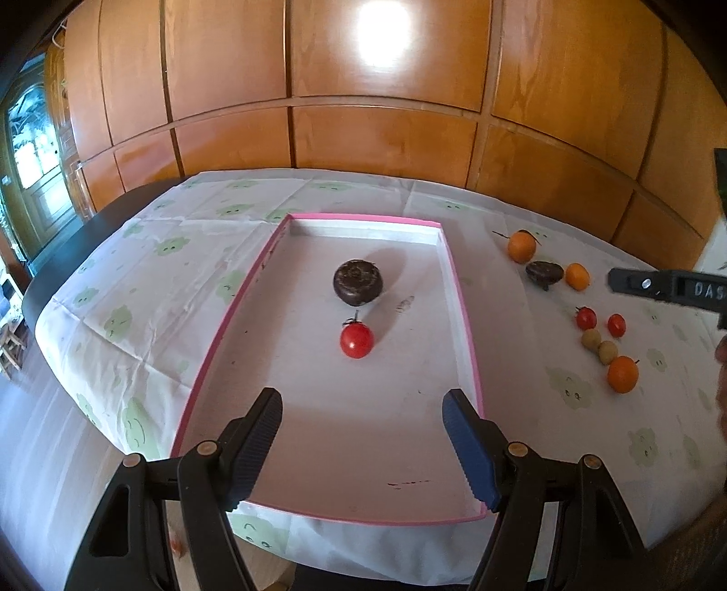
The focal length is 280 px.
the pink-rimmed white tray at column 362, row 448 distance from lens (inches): 6.6
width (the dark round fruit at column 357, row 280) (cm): 4.2
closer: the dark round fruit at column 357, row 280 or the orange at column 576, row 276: dark round fruit
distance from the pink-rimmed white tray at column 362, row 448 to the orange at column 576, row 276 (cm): 34.4
